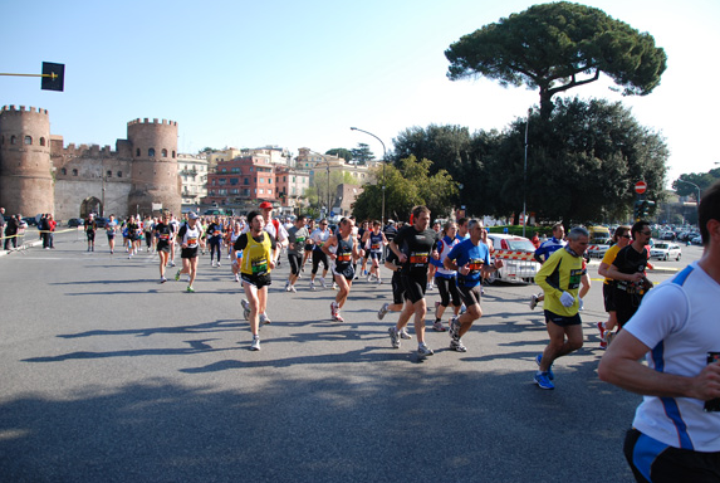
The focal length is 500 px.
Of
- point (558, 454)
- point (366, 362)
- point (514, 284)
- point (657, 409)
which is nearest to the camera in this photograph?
point (657, 409)

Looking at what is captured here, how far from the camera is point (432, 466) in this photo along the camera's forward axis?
3661mm

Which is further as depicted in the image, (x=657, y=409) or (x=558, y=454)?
(x=558, y=454)

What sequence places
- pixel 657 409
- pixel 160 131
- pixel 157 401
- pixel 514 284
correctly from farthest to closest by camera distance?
pixel 160 131, pixel 514 284, pixel 157 401, pixel 657 409

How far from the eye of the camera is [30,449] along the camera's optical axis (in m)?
3.86

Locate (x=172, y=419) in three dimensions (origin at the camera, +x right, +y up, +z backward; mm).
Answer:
(-1643, -1561, -4456)

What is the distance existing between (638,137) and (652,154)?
1701mm

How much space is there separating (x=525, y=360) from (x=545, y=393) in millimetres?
1345

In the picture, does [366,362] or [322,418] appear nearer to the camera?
[322,418]

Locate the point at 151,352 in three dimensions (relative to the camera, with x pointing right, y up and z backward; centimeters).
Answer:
(-273, -146, -665)

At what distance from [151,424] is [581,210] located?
122ft

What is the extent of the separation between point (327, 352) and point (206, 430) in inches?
106

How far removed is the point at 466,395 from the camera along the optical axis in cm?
516

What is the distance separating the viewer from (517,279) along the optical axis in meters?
15.6

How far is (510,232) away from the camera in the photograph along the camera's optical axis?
121 ft

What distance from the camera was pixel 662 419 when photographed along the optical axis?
78.6 inches

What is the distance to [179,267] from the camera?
1907cm

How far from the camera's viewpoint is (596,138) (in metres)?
35.4

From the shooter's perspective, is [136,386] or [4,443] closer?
[4,443]

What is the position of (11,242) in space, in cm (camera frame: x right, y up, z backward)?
(-1769, -3, -2583)

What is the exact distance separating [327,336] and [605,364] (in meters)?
6.04

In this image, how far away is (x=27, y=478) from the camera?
135 inches

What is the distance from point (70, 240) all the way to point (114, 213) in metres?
46.9
